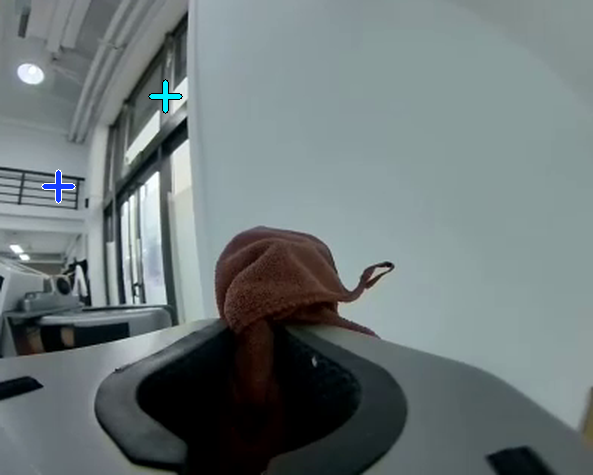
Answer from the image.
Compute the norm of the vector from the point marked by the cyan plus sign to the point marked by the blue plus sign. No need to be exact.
3.6 m
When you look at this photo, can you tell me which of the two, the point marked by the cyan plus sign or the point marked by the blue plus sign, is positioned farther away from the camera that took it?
the point marked by the blue plus sign
